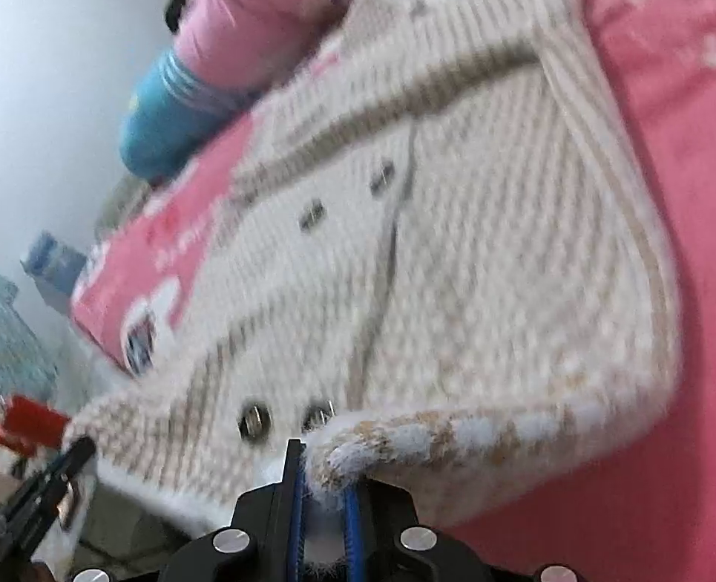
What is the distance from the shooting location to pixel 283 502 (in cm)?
8.7

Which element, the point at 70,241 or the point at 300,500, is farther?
the point at 70,241

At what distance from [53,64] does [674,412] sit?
306.4cm

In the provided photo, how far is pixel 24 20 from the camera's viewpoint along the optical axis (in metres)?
1.868

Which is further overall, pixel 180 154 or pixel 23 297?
pixel 23 297

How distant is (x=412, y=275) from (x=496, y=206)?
0.062 metres

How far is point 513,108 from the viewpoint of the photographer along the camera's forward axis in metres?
0.273

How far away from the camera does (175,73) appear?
2.814 ft

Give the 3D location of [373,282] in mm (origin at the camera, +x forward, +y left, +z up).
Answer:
(273, -9, 5)

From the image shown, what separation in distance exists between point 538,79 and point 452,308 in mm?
176

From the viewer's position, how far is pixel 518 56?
28.8cm

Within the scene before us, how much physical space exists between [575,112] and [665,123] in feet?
0.179

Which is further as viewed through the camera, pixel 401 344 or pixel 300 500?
pixel 401 344

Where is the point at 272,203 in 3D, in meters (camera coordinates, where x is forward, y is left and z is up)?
(0.466, 0.087, 0.093)

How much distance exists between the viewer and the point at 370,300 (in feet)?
0.880

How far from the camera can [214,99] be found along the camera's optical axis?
90.4 cm

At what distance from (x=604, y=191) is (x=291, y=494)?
0.623 ft

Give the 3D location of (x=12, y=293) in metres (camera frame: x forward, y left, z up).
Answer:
(2.013, 1.901, 0.041)

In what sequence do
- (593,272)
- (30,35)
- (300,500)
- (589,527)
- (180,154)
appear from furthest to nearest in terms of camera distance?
(30,35)
(180,154)
(593,272)
(589,527)
(300,500)

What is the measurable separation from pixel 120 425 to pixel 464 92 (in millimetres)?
375

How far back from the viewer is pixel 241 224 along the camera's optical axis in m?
0.496

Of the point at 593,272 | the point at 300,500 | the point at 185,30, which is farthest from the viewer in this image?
the point at 185,30

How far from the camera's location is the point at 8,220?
1.955 metres
